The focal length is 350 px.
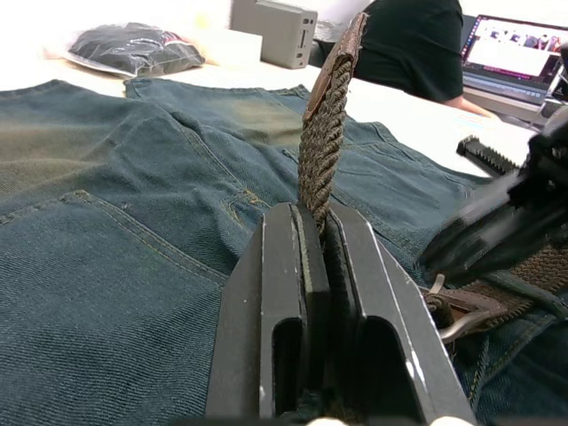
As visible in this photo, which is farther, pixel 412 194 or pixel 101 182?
pixel 412 194

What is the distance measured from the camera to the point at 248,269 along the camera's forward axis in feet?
0.22

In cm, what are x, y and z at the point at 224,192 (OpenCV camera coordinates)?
(-4.1, -1.4, 24.7)

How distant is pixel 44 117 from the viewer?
0.33 m

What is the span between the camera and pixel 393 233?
9.64 inches

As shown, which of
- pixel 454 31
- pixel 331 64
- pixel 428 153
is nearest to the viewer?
pixel 331 64

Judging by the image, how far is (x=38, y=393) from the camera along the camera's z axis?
11.9 cm

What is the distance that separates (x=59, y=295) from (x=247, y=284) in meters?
0.13

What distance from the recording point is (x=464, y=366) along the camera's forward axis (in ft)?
0.52

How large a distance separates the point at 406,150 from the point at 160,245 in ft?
1.05

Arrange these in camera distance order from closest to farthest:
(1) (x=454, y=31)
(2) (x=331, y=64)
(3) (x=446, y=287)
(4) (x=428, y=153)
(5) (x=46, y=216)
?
(2) (x=331, y=64)
(3) (x=446, y=287)
(5) (x=46, y=216)
(4) (x=428, y=153)
(1) (x=454, y=31)

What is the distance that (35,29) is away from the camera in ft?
1.88

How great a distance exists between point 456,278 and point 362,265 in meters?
0.11

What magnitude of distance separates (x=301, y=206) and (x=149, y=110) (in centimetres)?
27.6

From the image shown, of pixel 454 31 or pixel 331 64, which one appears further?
pixel 454 31

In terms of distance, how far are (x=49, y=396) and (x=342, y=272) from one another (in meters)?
0.12

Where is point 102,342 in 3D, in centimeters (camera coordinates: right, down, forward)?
(-7.2, 5.2, 13.9)

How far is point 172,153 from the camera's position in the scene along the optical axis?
10.89 inches

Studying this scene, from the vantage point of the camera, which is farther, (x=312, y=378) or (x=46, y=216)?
(x=46, y=216)

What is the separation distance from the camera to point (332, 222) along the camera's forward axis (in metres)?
0.08

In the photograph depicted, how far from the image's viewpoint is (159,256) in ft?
0.62

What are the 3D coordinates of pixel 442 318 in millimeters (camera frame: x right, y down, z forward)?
(71, 47, 155)

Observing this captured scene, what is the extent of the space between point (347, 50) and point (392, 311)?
2.59 inches
